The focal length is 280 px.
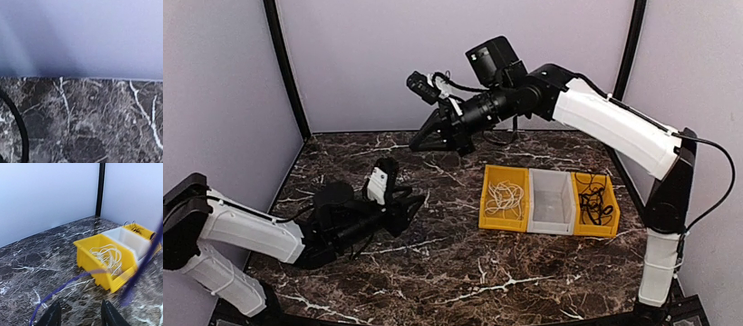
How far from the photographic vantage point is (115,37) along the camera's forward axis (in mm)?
648

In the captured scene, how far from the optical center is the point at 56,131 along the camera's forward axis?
53.8 cm

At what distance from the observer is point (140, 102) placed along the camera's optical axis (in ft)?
2.004

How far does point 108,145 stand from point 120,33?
25.9 cm

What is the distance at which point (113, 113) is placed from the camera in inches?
22.89

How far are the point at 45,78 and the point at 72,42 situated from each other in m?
0.105

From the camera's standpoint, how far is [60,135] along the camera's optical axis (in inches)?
20.87

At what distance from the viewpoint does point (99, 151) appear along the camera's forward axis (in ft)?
1.671

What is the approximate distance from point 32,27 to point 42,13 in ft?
0.140

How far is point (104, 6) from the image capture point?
0.598 m

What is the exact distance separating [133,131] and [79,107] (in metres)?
0.122

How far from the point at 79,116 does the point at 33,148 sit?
0.118 metres

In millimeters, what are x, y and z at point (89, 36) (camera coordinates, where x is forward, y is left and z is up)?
(646, -20, 102)

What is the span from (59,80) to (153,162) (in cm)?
28.1

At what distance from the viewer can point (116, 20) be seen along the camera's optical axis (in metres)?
0.620

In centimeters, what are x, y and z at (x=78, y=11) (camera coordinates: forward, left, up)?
(60.3, 0.2, 15.1)

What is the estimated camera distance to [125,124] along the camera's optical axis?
560 mm

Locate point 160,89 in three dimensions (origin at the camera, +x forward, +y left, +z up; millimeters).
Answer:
(646, -183, -15)
